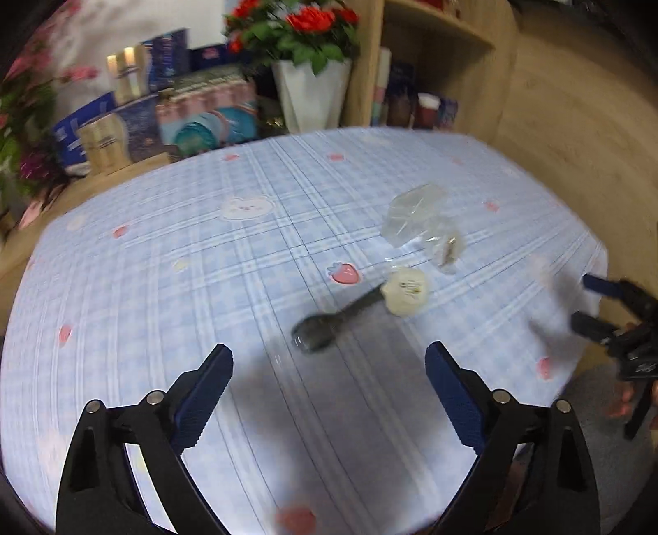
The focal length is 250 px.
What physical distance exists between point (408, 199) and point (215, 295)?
0.198m

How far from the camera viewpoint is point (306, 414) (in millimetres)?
153

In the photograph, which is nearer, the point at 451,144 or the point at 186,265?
the point at 186,265

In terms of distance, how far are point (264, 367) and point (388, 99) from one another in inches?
28.54

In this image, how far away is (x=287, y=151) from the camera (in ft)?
1.334

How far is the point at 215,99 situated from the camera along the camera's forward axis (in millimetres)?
355

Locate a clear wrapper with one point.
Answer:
(446, 245)

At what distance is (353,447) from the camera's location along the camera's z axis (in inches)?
5.45

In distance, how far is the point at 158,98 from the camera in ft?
1.272

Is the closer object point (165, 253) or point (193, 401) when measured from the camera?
point (193, 401)

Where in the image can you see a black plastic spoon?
(316, 329)

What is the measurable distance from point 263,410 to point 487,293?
0.236 metres

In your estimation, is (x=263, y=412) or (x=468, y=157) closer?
(x=263, y=412)

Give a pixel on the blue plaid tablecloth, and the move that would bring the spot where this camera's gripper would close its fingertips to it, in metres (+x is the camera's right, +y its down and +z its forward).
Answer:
(255,263), offset (-0.069, -0.044, 0.106)

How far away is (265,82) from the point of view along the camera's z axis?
52.3cm

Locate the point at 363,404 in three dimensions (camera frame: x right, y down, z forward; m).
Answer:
(0.026, 0.092, 0.160)

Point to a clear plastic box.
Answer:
(413,214)

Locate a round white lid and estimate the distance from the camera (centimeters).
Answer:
(405, 290), 20.6 centimeters

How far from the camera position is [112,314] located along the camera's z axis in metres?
0.184

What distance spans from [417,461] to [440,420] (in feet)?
0.118

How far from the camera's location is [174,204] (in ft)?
0.982

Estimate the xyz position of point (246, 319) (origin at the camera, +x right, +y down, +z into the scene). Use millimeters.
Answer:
(-66, 37, 198)
